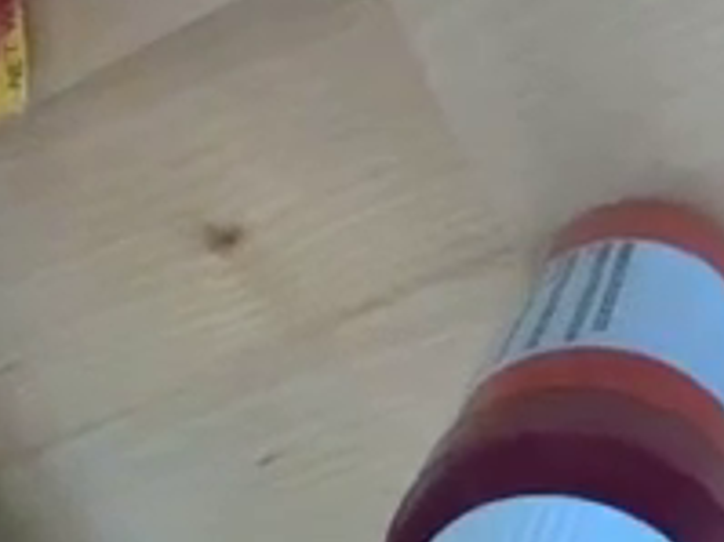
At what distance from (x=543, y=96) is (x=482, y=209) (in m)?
0.019

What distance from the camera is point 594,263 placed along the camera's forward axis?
142 millimetres

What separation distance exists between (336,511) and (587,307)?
83mm

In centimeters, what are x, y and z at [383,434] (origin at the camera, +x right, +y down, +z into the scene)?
(0.4, 2.6, 18.8)

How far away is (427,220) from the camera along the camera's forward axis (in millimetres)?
174

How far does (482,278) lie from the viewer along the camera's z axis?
0.574ft

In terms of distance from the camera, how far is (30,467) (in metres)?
0.207

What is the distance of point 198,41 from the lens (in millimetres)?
175

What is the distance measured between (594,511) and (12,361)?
13.6 centimetres

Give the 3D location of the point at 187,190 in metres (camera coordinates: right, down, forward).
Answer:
(-0.024, -0.011, 0.182)

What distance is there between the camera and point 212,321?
189mm

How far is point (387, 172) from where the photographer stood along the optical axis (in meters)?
0.174

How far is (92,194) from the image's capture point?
0.187 metres

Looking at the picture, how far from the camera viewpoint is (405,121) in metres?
0.171

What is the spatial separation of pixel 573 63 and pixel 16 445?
0.112 meters

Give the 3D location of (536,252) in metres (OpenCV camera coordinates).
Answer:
(0.026, -0.003, 0.172)
